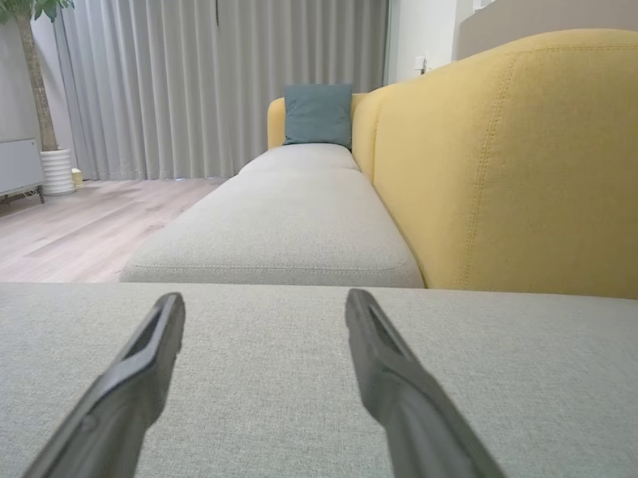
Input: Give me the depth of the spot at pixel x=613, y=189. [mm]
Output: I'd say 576 millimeters.
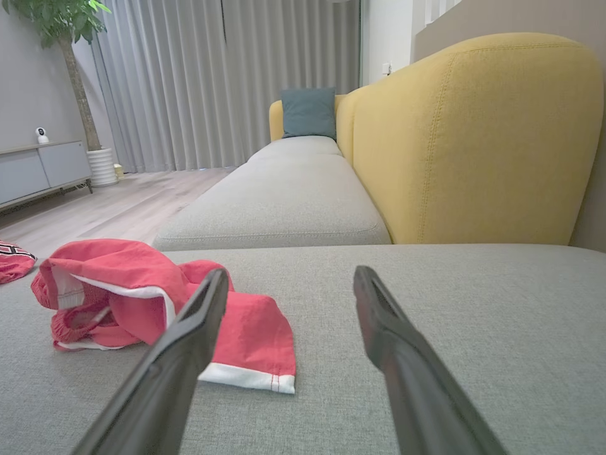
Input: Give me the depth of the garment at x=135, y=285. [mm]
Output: I'd say 232 millimeters.
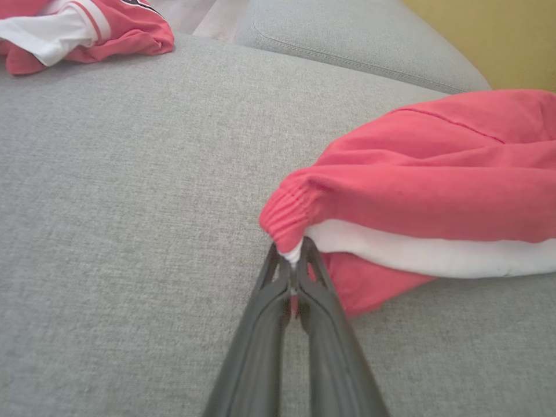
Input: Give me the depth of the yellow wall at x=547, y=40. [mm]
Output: I'd say 523 millimeters.
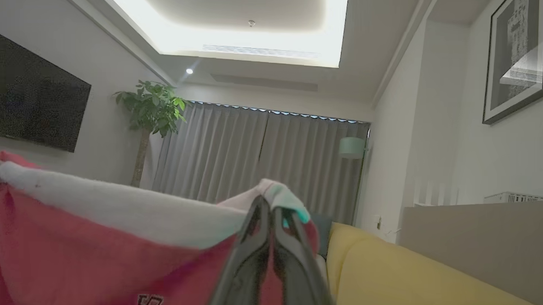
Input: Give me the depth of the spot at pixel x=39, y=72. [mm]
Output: I'd say 2235 millimeters.
